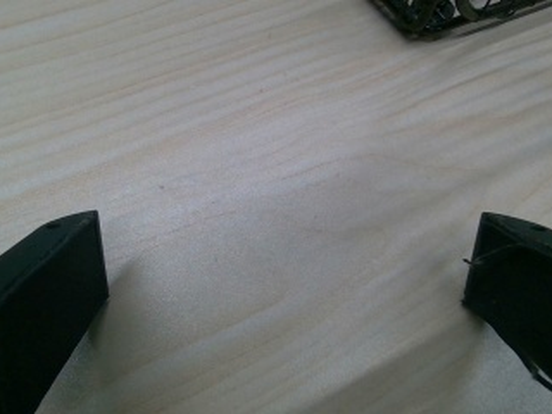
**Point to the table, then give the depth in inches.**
(249, 156), 4.6 inches

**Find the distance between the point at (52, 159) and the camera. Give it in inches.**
4.4 inches

